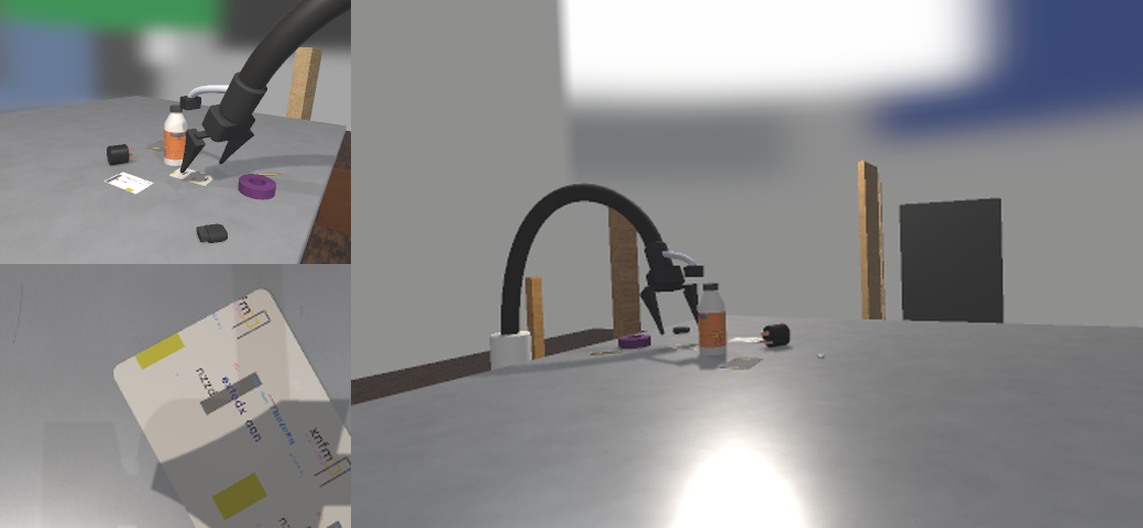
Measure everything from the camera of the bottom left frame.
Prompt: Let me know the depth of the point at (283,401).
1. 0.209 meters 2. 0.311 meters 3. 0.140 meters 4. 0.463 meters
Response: 3

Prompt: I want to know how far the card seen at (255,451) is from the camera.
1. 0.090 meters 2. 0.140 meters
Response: 2

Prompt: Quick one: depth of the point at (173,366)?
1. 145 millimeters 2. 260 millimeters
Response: 1

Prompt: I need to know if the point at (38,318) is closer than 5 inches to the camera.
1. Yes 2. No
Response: 2

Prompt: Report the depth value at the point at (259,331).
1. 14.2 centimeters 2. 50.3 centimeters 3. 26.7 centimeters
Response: 1

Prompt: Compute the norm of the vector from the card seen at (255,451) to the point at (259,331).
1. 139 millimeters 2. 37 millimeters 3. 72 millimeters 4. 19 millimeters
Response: 2

